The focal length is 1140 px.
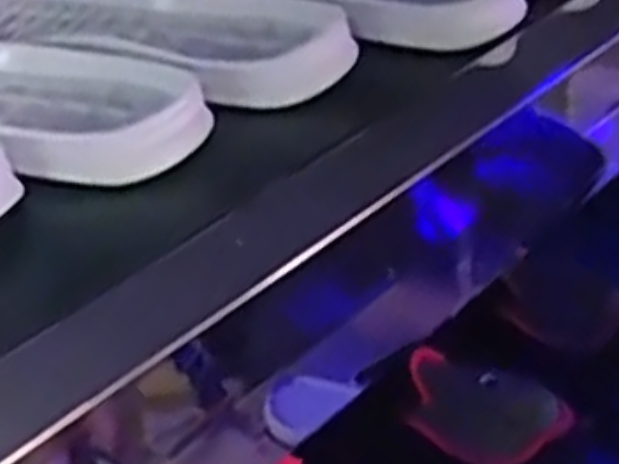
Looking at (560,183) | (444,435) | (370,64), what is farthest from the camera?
(560,183)

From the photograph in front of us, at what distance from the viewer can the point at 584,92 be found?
139.8cm

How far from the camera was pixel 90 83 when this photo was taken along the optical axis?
21.53 inches

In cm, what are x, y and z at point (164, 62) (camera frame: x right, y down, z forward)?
(-6.9, -8.0, 53.9)

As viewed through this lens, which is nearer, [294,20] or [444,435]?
[294,20]

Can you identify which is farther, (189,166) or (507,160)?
(507,160)

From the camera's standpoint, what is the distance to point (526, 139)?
105.7 cm

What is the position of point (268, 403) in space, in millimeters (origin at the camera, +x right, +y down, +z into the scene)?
(-31, 130, 860)

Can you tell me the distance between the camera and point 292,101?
542 mm

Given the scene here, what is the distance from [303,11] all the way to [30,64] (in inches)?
5.55

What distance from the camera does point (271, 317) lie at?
1136mm

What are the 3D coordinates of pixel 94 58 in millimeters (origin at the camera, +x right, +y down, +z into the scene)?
(-105, -84, 553)

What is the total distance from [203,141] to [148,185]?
33 millimetres

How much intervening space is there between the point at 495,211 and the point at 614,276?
0.425 ft

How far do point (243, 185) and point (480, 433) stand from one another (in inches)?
12.29

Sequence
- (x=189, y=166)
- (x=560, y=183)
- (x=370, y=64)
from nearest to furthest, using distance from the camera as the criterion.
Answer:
(x=189, y=166) < (x=370, y=64) < (x=560, y=183)

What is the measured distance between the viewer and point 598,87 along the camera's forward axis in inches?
54.37

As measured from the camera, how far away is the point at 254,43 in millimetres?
578

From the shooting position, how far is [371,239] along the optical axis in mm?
1147

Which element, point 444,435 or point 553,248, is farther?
point 553,248

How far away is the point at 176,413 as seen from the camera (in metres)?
0.98

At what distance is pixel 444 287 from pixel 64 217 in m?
0.71
